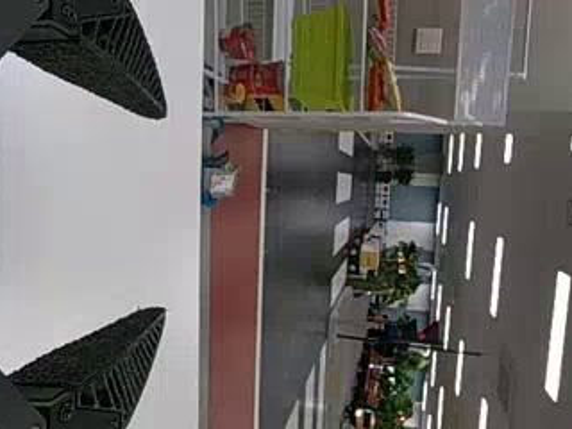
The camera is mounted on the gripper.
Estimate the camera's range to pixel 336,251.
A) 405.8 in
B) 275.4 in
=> B
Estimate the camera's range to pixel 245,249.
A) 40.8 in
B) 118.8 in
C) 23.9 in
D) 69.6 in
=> B
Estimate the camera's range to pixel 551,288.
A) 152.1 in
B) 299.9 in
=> A
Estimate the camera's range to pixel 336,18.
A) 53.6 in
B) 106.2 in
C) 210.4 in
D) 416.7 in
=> A
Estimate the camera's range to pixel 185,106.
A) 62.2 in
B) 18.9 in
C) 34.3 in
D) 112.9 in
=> B
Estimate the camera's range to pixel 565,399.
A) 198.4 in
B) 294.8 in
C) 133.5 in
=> C
